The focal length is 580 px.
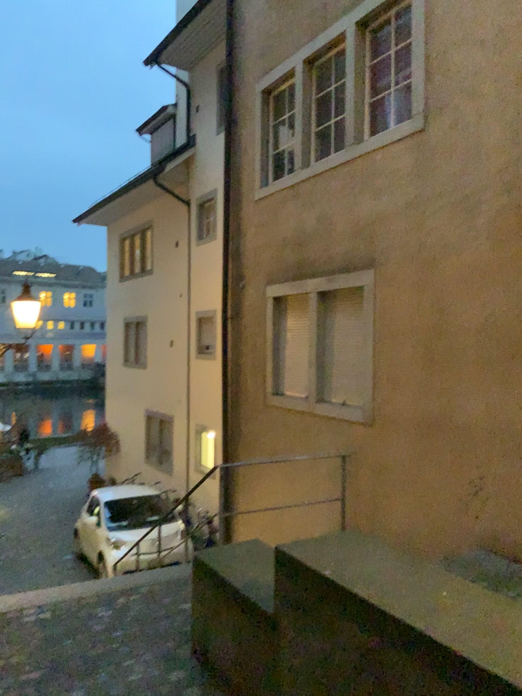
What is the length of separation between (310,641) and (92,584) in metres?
2.81

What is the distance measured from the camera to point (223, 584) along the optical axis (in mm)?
3400

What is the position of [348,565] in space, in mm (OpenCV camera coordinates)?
(389, 994, 2549)

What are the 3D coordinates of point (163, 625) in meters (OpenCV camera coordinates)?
(-0.67, 1.98, 4.02)

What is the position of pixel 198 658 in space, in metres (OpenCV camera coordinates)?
(-0.38, 1.96, 3.57)

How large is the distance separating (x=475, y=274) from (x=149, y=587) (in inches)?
143

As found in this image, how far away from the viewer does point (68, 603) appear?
438 cm

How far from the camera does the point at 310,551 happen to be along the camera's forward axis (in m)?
2.74

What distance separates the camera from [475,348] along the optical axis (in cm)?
460

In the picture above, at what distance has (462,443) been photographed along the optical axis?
15.5 ft

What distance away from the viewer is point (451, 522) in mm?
4809

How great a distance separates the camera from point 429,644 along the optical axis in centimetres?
201

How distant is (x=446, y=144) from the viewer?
192 inches

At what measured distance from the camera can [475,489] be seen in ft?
15.0

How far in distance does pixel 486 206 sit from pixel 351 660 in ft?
11.5
